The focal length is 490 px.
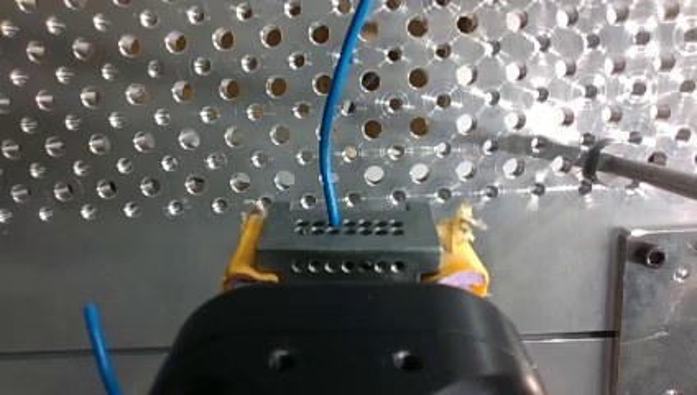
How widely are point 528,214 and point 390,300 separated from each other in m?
0.154

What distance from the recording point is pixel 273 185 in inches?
8.63

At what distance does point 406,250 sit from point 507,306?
5.32 inches

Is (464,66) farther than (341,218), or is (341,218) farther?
(464,66)

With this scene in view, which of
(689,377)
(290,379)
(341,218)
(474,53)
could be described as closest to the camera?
(290,379)

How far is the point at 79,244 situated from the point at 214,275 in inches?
2.50

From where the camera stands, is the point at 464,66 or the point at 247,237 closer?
the point at 247,237

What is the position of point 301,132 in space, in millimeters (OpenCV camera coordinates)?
(-20, -31, 214)

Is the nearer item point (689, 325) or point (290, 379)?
point (290, 379)

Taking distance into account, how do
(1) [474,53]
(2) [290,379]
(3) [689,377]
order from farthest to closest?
1. (3) [689,377]
2. (1) [474,53]
3. (2) [290,379]

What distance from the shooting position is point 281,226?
0.123 meters

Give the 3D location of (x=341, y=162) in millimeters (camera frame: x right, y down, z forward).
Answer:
(-2, -18, 216)

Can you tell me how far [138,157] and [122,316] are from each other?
0.255 feet

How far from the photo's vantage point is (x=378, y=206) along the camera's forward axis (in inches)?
8.69

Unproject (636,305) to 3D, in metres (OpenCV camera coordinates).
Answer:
(0.130, 0.045, 0.221)

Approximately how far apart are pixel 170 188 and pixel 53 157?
53mm

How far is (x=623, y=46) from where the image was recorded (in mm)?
202

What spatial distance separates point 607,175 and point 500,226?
0.049 m

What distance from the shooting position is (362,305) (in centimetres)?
8.3

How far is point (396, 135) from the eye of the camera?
21.3 cm

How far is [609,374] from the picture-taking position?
23.4 centimetres

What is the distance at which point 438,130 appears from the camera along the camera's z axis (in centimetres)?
21.2

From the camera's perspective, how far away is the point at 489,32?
0.202 m
